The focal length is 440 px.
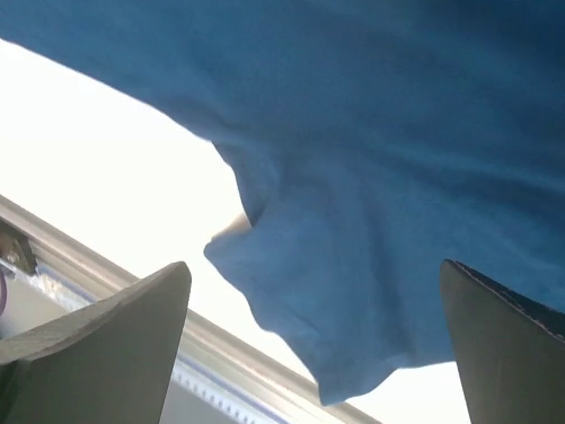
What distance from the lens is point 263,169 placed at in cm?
24.5

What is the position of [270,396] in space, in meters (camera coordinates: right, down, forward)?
(-0.011, 0.171, 0.402)

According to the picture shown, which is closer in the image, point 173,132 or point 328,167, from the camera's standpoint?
point 328,167

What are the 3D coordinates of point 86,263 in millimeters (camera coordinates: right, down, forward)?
(-197, 52, 454)

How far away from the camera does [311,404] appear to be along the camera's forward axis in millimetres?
372

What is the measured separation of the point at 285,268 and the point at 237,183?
0.208 feet

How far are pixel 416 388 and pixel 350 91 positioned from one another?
0.205 meters

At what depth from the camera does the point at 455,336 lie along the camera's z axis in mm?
133

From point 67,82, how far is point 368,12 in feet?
0.711

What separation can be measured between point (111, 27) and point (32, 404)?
0.225 m

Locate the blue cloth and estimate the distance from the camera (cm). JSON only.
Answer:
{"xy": [426, 120], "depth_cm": 17.9}

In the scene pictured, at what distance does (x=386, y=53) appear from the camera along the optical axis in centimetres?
17.4

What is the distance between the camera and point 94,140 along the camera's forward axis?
322mm

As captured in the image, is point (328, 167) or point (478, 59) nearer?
point (478, 59)

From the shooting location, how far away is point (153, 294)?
12.2 centimetres

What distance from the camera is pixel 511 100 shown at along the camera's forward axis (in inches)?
6.15

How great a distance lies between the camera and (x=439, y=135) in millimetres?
179

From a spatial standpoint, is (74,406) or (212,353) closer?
(74,406)
